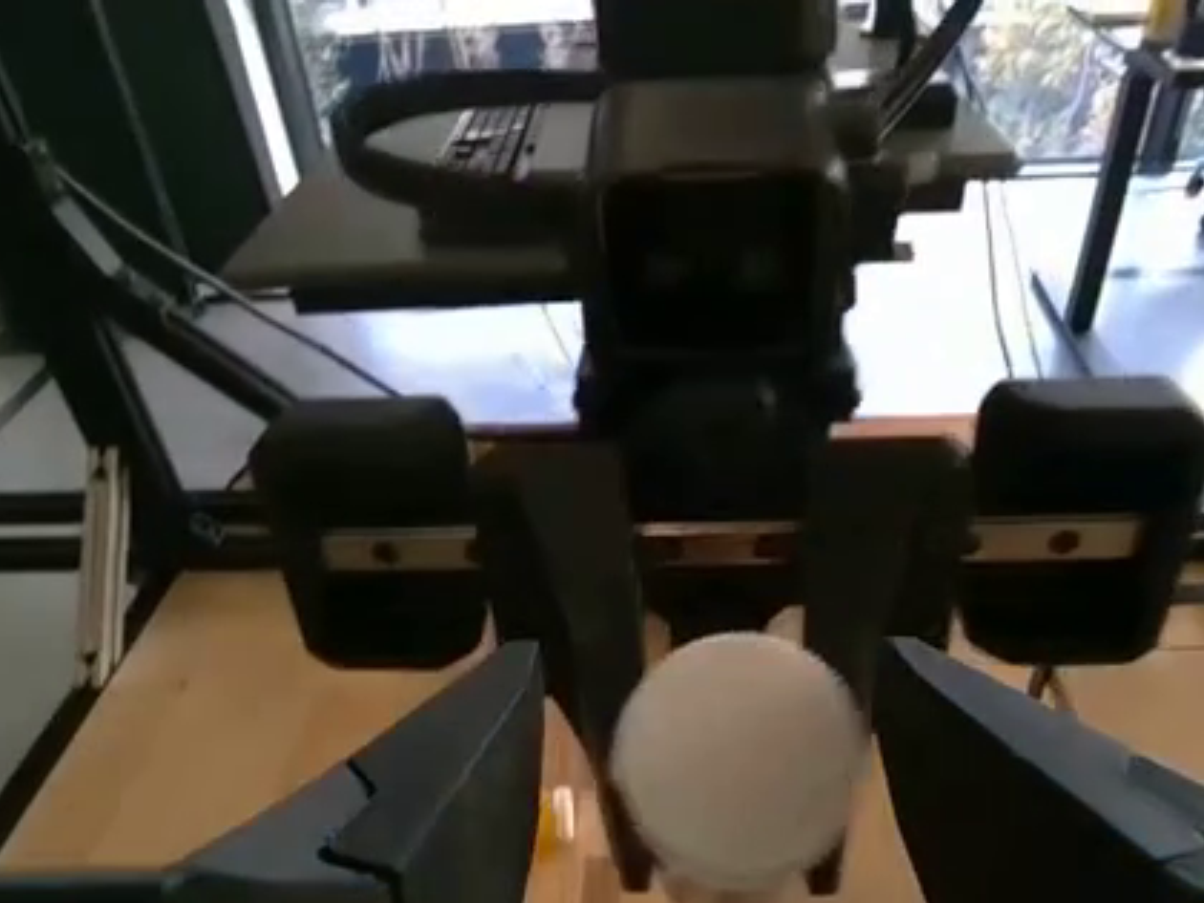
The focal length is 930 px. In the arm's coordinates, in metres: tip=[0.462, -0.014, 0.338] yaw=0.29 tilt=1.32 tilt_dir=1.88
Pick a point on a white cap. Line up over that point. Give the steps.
White cap: at (738, 758)
Spot straight below the gripper: (726, 676)
Offset right in the picture ≈ 0.000 m
Offset up in the picture ≈ -0.014 m
Picture right, in the arm's axes = (cos(yaw), sin(yaw)) = (cos(0.29), sin(0.29)) = (0.958, 0.286)
Picture up, in the arm's axes = (-sin(yaw), cos(yaw)) = (-0.286, 0.958)
Move = offset right * picture right + offset up * picture up = 0.000 * (0.958, 0.286) + (-0.014) * (-0.286, 0.958) = (0.004, -0.013) m
Target = tip + move = (0.462, -0.014) + (0.004, -0.013) = (0.466, -0.027) m
Length of the move = sqrt(0.004^2 + (-0.013)^2) = 0.014 m
Lined up to begin with (within 0.02 m)? 0.014 < 0.02, so yes
